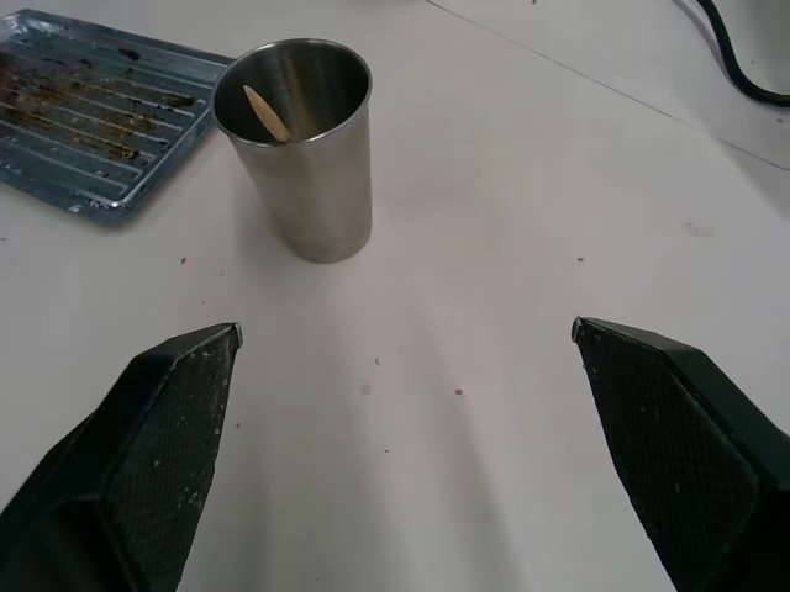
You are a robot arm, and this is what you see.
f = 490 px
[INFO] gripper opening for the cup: 2.2 inches
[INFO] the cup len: 3.8 inches
